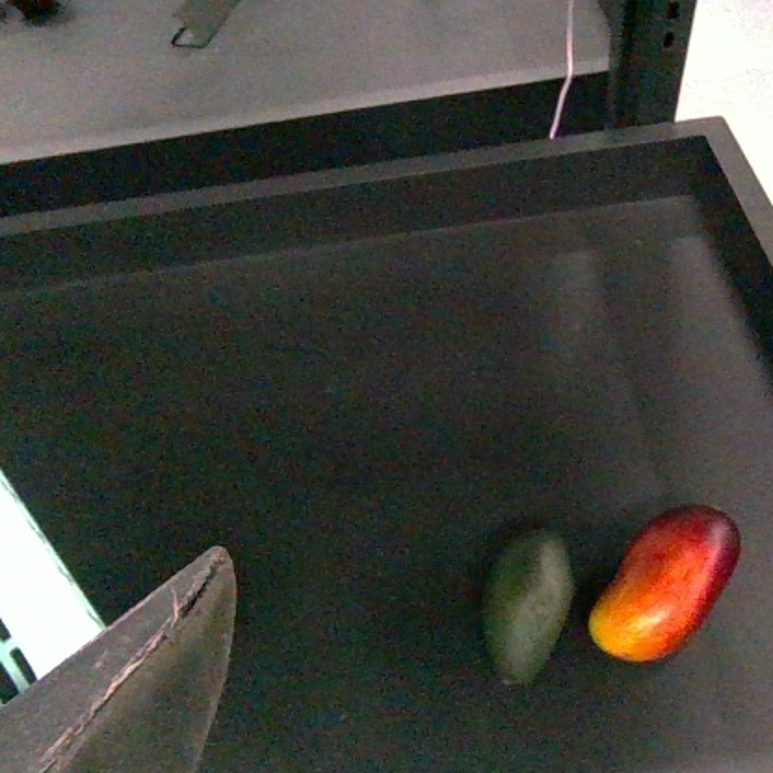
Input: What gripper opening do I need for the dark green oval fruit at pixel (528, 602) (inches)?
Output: Around 2.0in, I'd say.
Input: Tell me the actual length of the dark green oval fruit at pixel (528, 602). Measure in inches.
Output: Maybe 3.7in.
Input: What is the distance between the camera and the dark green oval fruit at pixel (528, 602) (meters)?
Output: About 0.436m.
